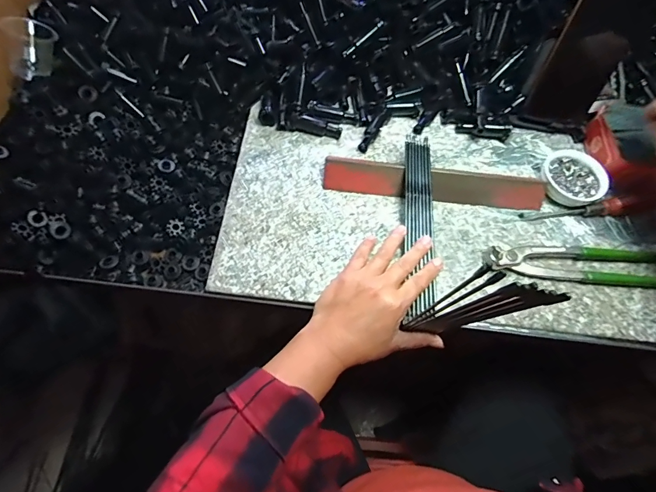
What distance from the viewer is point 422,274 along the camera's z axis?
404mm

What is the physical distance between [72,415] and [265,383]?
3.443 ft

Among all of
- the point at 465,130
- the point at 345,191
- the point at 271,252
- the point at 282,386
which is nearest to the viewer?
the point at 282,386

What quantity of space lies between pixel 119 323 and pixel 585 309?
802 mm

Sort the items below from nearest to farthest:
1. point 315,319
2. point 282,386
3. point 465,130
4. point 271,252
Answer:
1. point 282,386
2. point 315,319
3. point 271,252
4. point 465,130

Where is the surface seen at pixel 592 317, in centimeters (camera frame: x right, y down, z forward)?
(28.1, 7.6, 42.0)

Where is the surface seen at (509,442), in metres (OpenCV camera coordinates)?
(0.292, 0.316, 0.634)

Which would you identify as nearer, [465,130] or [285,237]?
[285,237]

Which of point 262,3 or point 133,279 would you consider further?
point 262,3

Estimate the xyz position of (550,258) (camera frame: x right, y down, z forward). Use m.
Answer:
(0.252, 0.014, 0.445)

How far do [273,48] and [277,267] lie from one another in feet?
0.95

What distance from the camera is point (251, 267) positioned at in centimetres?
41.9

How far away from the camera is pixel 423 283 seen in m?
0.39

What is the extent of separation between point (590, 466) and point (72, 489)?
126.8cm

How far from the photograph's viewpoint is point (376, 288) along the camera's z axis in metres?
0.38

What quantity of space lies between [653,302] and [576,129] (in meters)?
0.24

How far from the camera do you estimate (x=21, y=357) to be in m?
0.96

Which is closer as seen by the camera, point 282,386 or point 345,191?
point 282,386

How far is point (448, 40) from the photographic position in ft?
1.73

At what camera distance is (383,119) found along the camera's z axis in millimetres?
510

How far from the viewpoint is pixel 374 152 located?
0.50 meters

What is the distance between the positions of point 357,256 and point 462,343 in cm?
37.3

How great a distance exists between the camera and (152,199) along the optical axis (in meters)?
0.45
